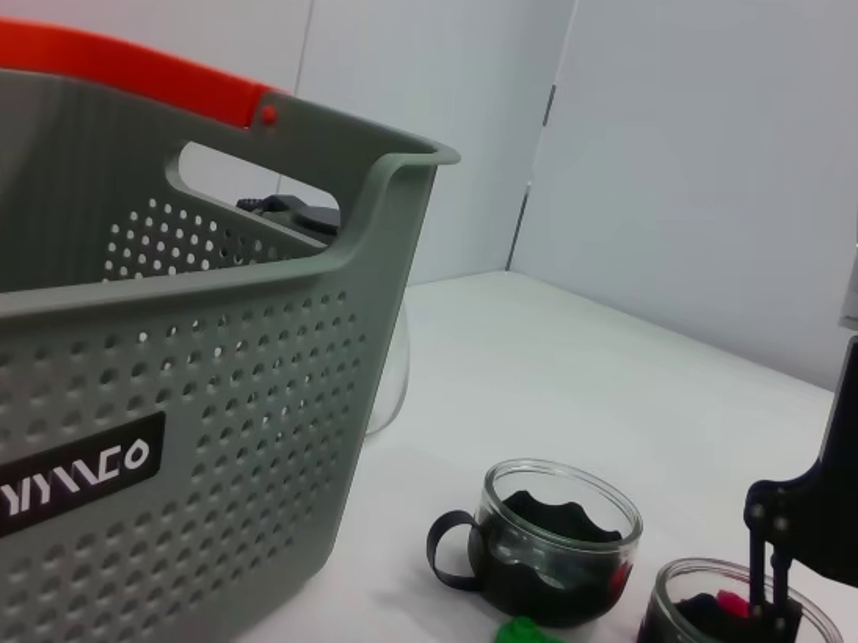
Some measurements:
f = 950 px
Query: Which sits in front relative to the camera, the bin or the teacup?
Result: The closer one is the bin.
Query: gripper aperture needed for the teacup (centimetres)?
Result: Something like 7.2 cm.
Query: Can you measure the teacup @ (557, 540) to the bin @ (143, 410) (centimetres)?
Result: Around 20.2 cm, point to point.
